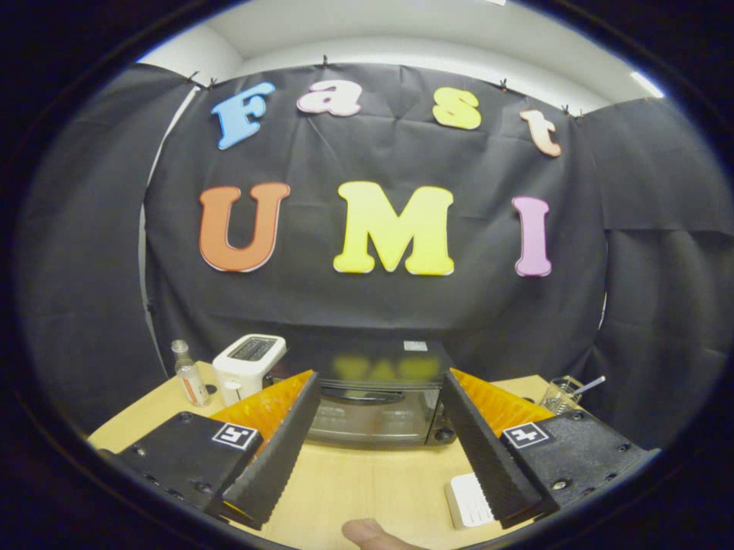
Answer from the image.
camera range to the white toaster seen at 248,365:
42 centimeters
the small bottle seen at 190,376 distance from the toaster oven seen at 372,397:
43 centimeters
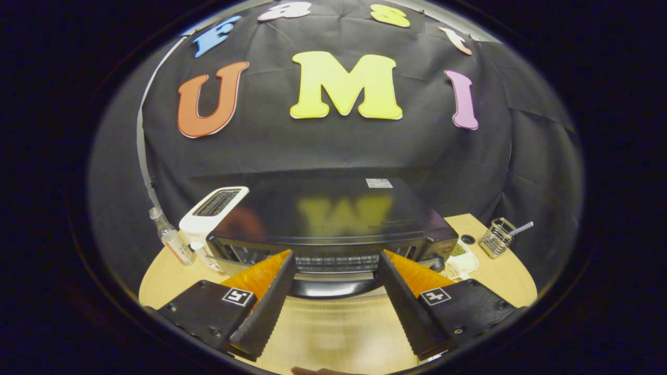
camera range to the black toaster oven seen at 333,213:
22 centimeters
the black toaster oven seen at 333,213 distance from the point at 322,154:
31 centimeters
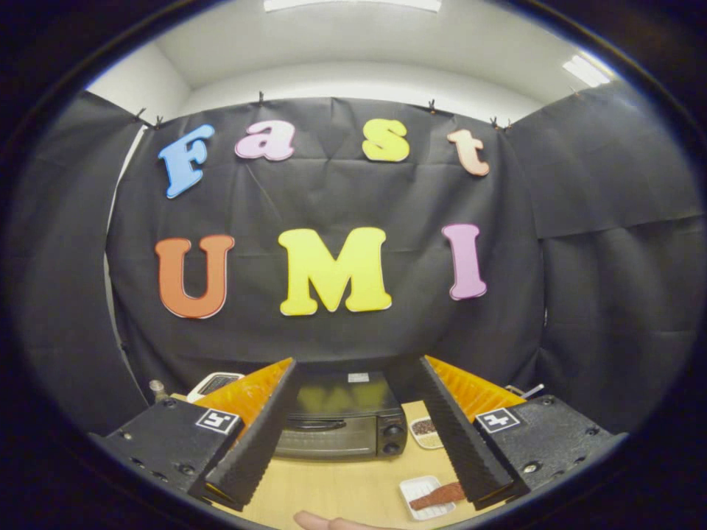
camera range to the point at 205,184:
70 centimeters
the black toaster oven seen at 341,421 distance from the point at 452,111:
150 centimeters
